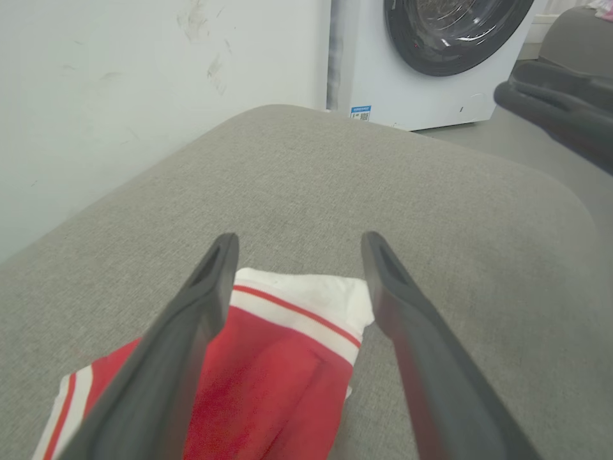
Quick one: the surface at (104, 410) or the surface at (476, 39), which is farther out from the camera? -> surface at (476, 39)
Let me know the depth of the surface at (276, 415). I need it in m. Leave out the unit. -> 0.17
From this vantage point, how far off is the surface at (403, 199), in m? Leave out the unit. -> 0.32
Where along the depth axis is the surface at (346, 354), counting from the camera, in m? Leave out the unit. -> 0.20
